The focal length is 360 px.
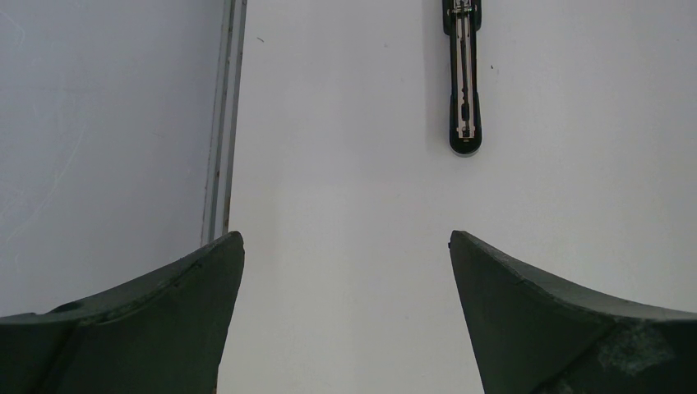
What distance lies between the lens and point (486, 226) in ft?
1.035

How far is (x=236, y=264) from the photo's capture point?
0.454 ft

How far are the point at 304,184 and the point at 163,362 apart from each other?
0.293 meters

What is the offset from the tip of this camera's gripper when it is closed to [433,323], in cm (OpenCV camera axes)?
(7.4, 9.1, 16.1)

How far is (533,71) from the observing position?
333 millimetres

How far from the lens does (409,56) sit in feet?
1.216

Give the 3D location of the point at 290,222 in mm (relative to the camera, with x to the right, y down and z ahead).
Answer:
(-63, 23, 368)

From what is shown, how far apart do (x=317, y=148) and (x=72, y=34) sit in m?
0.232

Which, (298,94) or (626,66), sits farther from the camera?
(298,94)

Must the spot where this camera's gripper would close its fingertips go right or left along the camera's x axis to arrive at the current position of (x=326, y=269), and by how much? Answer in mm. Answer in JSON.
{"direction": "left", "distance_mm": 22}

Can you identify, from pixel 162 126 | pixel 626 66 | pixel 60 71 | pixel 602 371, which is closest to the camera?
pixel 602 371

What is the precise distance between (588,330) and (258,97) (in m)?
0.405

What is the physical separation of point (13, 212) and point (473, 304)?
1.030ft

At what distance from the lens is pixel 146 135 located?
1.211 feet

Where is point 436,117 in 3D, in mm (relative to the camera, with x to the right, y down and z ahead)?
(84, -81, 349)

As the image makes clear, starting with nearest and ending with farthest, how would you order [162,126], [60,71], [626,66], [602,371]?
[602,371] → [60,71] → [626,66] → [162,126]

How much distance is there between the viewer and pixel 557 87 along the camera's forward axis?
32.3 cm

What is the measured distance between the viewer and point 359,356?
321 millimetres

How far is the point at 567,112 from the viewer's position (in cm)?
31.6

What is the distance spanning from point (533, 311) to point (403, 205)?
0.257 meters

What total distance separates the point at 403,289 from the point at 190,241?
26.1 centimetres

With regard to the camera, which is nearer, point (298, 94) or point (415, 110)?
point (415, 110)

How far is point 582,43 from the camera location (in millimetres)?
326

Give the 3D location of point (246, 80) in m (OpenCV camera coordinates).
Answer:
(-0.125, -0.142, 0.421)

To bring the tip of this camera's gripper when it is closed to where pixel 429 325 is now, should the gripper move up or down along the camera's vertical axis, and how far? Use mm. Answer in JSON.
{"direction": "down", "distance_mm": 93}

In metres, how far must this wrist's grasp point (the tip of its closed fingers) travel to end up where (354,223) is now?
0.200

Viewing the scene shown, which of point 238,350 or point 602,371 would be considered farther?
point 238,350
